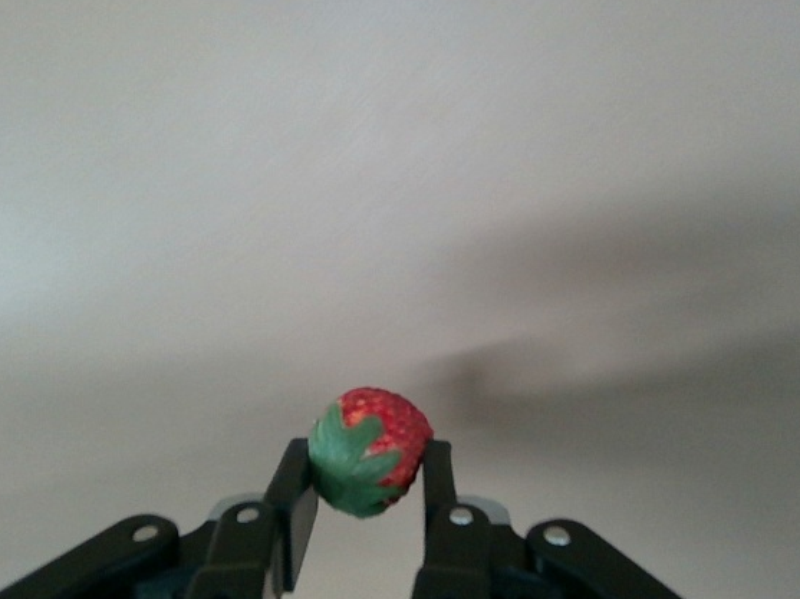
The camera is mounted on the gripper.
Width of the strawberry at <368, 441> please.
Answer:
2.9 cm or so.
